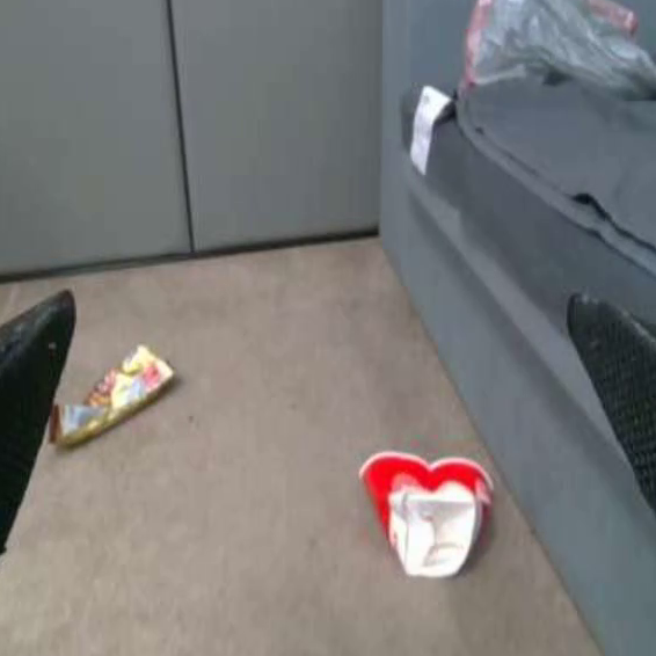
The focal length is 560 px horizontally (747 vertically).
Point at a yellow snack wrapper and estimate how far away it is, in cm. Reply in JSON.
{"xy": [130, 386], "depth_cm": 92.8}
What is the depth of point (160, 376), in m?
0.95
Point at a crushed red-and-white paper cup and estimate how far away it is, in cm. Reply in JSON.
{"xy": [431, 505], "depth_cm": 65.3}
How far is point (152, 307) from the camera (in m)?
1.14
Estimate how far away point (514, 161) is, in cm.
62.1
